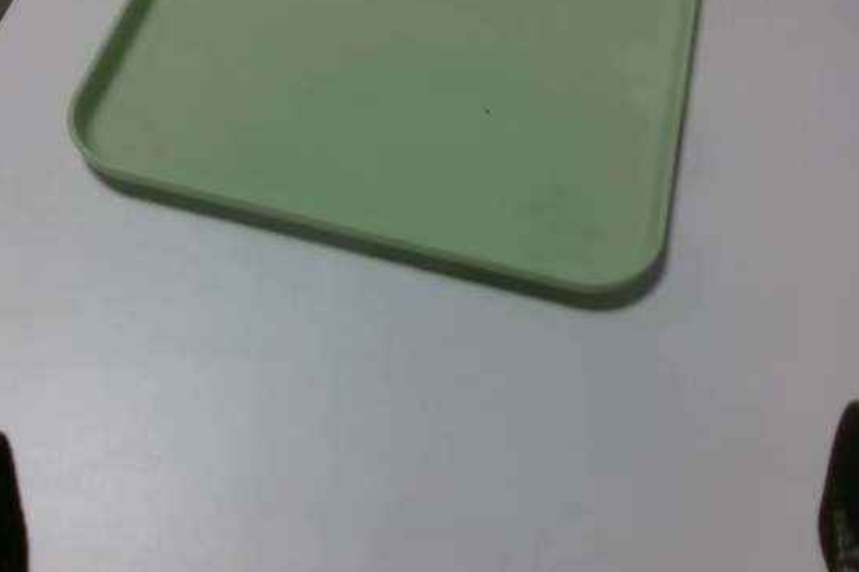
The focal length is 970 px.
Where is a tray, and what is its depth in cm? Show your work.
Position in the image: (410, 40)
Edges: (124, 12), (685, 90)
Apparent span = √((685 − 124)² + (90 − 12)²) = 566 px
True span ≈ 27.0 cm
Distance = focal length × true span ÷ apparent span = 970 × 27.0 ÷ 566 = 46.3 cm
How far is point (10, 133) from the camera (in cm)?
44.6
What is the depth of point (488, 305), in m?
0.401
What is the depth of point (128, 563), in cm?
34.6
